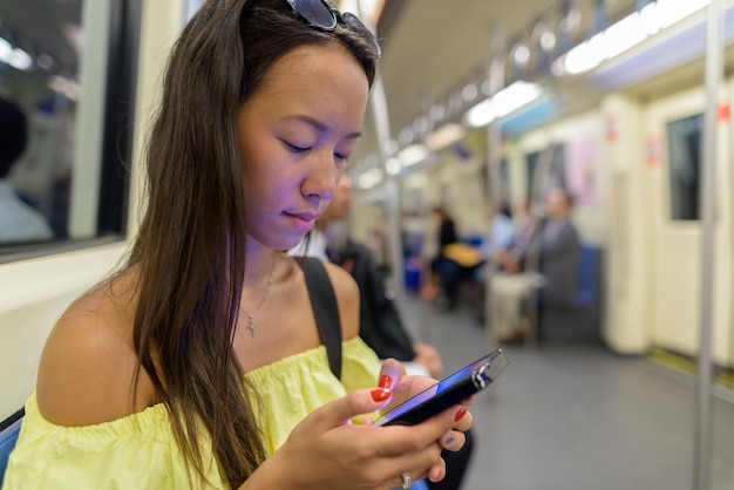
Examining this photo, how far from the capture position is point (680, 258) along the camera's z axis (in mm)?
3850

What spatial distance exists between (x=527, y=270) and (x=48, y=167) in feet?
14.5

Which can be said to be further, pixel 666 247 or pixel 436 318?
pixel 436 318

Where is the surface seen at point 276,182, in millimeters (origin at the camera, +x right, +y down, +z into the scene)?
(-116, -80, 626)

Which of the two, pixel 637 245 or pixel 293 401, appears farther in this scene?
pixel 637 245

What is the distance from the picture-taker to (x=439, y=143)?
6.68 meters

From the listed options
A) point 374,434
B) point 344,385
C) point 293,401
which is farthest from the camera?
point 344,385

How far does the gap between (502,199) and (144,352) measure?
228 inches

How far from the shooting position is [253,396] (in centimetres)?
71

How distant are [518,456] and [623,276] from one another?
238 centimetres

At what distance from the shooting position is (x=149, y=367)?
612 mm

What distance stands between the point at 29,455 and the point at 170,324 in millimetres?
198

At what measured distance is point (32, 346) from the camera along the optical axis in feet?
2.50

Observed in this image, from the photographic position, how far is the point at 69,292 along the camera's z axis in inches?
35.4

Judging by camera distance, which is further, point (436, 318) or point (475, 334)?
point (436, 318)

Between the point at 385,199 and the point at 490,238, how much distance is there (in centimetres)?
128

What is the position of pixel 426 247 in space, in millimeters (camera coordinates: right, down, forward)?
(695, 34, 5734)

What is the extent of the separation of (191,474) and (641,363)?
13.7ft

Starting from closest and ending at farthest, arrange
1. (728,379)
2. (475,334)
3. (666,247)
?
(728,379), (666,247), (475,334)

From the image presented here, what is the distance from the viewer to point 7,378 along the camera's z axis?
2.30ft

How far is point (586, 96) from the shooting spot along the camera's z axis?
4426mm

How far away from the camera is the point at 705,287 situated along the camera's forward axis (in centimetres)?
133

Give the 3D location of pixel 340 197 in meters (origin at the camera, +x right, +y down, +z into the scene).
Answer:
(-0.11, -0.19, 1.95)
